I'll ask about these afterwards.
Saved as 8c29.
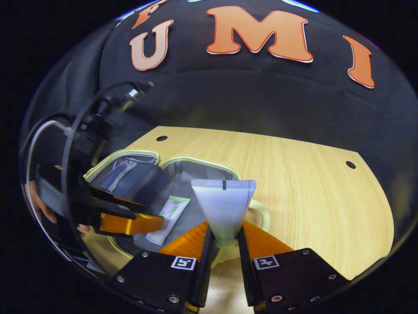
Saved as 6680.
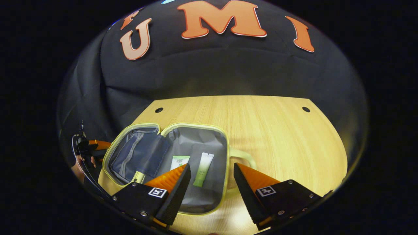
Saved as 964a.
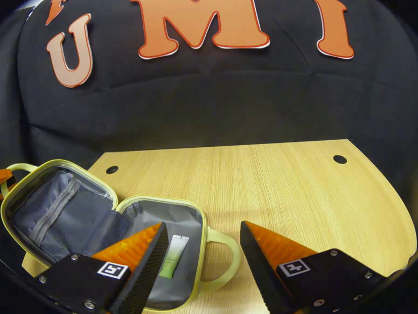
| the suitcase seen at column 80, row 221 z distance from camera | 31.9 centimeters |
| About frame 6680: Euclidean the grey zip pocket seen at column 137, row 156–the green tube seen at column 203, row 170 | 22.3 centimeters |
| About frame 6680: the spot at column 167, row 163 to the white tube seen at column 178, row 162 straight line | 3.4 centimeters |
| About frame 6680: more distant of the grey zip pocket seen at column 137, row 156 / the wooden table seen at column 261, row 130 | the wooden table |
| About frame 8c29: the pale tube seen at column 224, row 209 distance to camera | 9.2 centimeters |
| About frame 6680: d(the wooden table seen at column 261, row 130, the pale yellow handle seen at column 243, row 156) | 16.3 centimeters |
